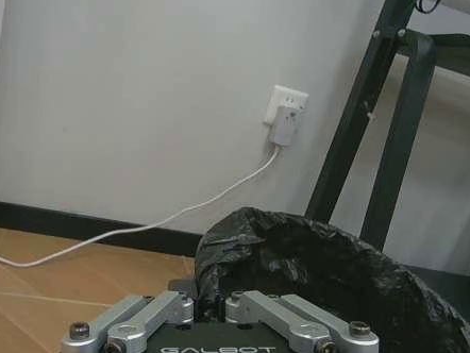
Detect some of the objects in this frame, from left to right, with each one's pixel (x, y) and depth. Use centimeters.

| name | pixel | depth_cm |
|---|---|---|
| white wall outlet | [281, 96] | 90.3 |
| white power plug | [285, 108] | 89.7 |

